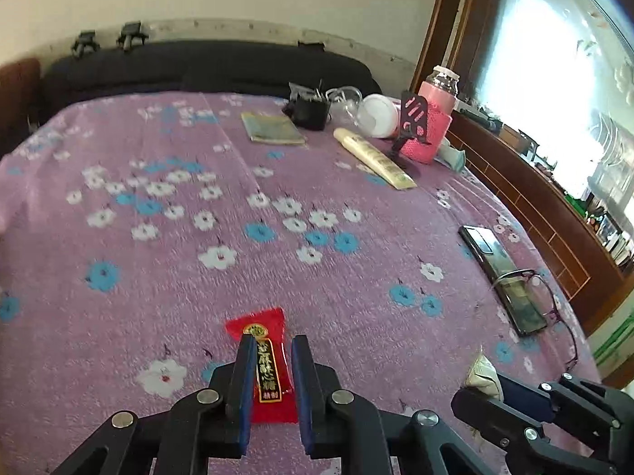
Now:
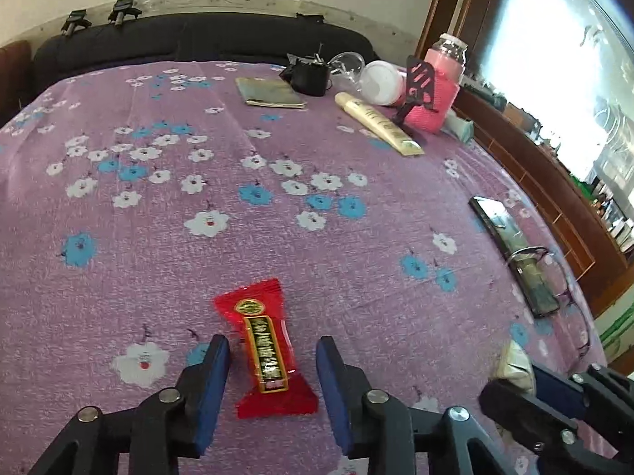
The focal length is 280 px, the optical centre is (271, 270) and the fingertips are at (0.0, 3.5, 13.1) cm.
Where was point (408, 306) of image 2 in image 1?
[395, 329]
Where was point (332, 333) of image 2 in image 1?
[325, 353]
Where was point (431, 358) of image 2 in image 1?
[416, 374]
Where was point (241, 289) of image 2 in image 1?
[248, 316]
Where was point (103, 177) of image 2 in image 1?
[122, 210]
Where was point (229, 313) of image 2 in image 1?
[238, 336]
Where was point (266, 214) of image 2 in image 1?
[270, 250]
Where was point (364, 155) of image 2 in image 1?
[360, 191]
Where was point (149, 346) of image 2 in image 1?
[169, 362]
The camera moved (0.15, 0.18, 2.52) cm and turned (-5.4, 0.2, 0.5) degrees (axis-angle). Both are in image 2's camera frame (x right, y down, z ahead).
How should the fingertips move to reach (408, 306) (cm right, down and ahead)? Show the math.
Same point in image 1: (395, 329)
Lens distortion: significant, but it mostly cancels in the depth
Without the rotation = (395, 329) rotated by (5.4, -0.2, -0.5) degrees = (392, 301)
Disparity in x = 392 - 408 = -16 px
Pixels from centre = 392 - 271 = 121 px
Depth = (focal length × move right - pixels from centre × move ahead) / disparity = (280 × 0.15 - 121 × 2.52) / (-16) = (42 - 304.92) / (-16) = -262.92 / (-16) = 16.4 cm
Right of the camera ≈ 8.8 cm
Down from the camera ≈ 2.3 cm
Offset = (right, down, depth) - fingertips = (8.8, 2.3, 16.4) - (0.0, 3.5, 13.1) = (8.8, -1.2, 3.3) cm
Between the fingers? no
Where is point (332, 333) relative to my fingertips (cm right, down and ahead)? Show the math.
Same point in image 1: (325, 353)
Lens distortion: small
Without the rotation = (325, 353) rotated by (5.4, -0.2, -0.5) degrees = (323, 324)
Disparity in x = 323 - 332 = -9 px, too small to triangulate
Estimated depth ≈ 14.1 cm
Right of the camera ≈ 3.2 cm
Down from the camera ≈ 3.3 cm
Offset = (right, down, depth) - fingertips = (3.2, 3.3, 14.1) - (0.0, 3.5, 13.1) = (3.2, -0.2, 1.0) cm
Between the fingers? maybe
